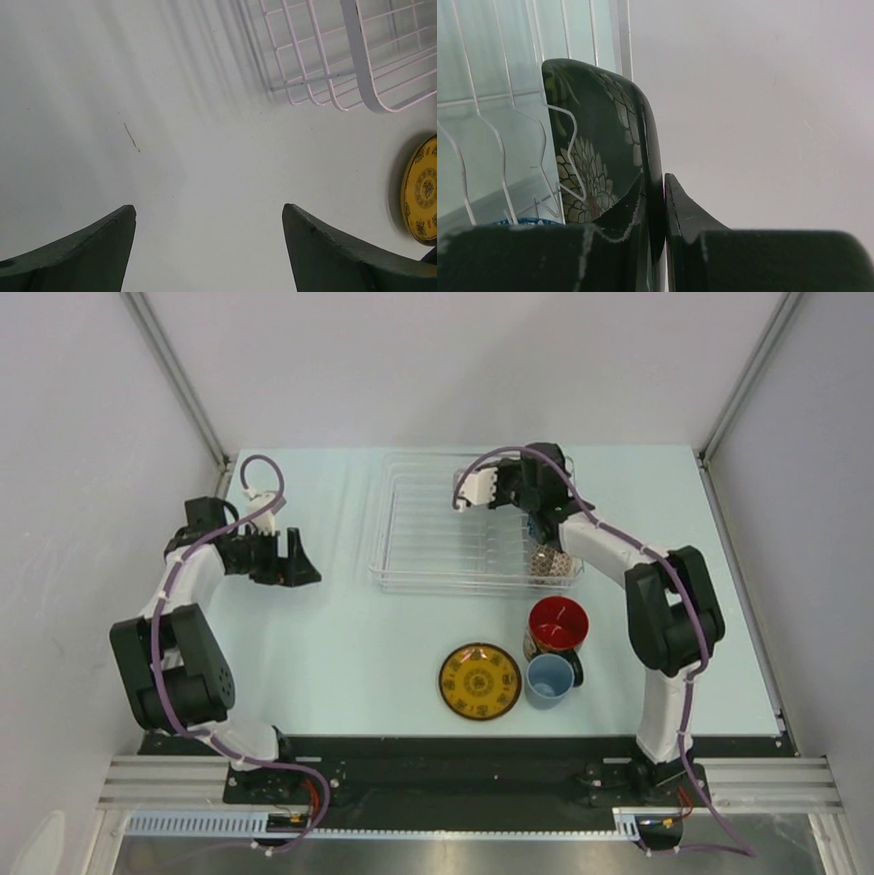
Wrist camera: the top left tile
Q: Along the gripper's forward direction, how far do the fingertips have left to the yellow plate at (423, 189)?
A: Roughly 14.3 cm.
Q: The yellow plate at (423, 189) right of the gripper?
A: Yes.
